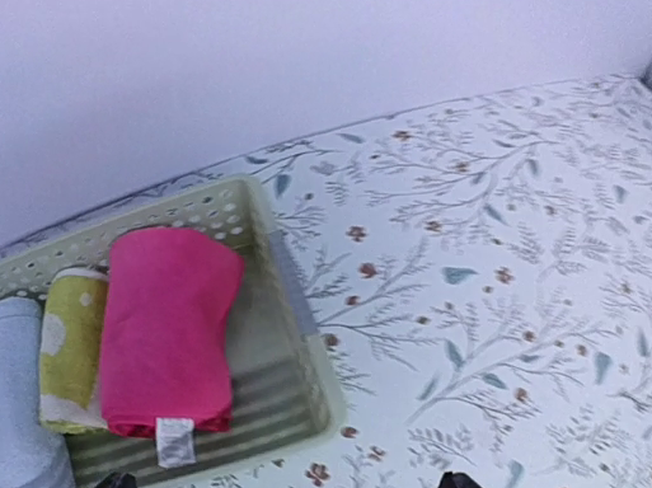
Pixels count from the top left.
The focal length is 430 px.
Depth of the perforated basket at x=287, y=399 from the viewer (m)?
Close to 0.321 meters.
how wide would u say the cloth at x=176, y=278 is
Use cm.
That'd be about 8.9 centimeters.
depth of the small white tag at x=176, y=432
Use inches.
About 10.5 inches from the camera.
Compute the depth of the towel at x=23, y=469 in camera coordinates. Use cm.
Close to 24.8 centimeters.
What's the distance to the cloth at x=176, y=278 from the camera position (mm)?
Looks like 305 millimeters.
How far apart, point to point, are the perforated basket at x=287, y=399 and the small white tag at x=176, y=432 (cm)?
The distance is about 9.2 centimeters.
